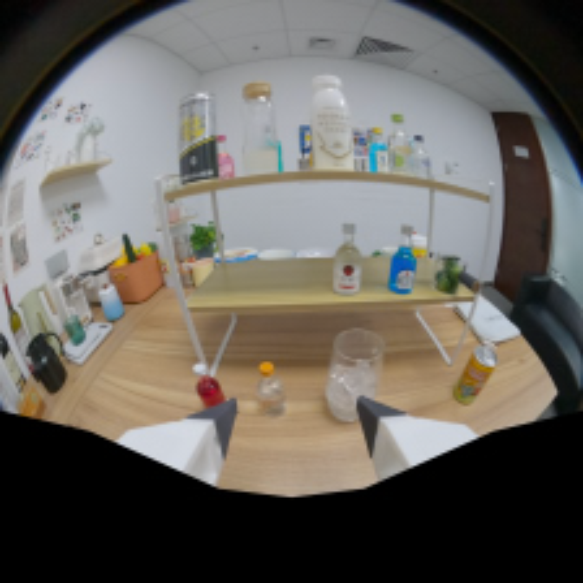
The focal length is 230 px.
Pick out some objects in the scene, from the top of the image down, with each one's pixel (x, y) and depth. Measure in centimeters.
1. white bottle: [331, 118], 20.6 cm
2. glass jar with lid: [258, 136], 22.5 cm
3. black and silver can: [199, 144], 22.4 cm
4. white bottle: [420, 165], 30.7 cm
5. clear liquor bottle: [347, 261], 29.3 cm
6. blue liquor bottle: [404, 264], 28.9 cm
7. two-tier wooden shelf: [305, 284], 35.9 cm
8. clear glass pitcher: [357, 355], 30.1 cm
9. clear bottle with orange cap: [269, 389], 29.1 cm
10. small red bottle: [209, 389], 28.9 cm

